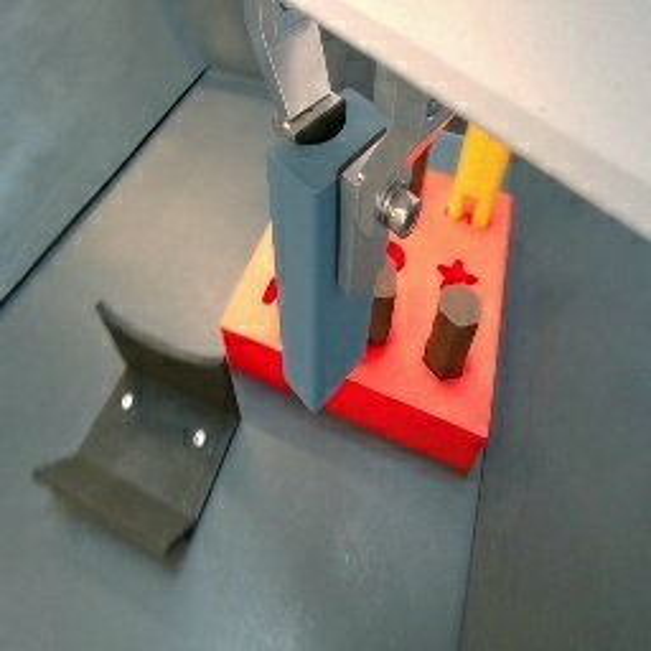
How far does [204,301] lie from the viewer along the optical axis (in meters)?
0.42

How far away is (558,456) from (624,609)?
83 mm

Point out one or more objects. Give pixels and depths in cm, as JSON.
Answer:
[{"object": "yellow two-legged block", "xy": [476, 169], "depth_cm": 36.7}, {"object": "flat bright red board", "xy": [382, 408], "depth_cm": 32.5}]

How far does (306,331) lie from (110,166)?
471 millimetres

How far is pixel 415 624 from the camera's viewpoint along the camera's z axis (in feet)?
0.93

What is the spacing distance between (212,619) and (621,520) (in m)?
0.27

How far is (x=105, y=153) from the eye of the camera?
0.52m

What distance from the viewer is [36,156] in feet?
1.52

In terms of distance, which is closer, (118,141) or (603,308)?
(603,308)

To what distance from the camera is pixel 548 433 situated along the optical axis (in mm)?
299

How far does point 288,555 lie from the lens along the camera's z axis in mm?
305

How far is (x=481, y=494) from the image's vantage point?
316 millimetres

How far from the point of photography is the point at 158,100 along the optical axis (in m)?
0.58

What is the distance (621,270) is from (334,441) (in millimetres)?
259

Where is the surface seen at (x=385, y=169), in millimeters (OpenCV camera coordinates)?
(20, -35, 118)

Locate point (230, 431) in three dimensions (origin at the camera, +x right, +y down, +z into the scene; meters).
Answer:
(-0.077, 0.069, 0.346)

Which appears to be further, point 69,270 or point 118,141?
point 118,141

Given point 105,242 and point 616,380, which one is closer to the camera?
point 616,380
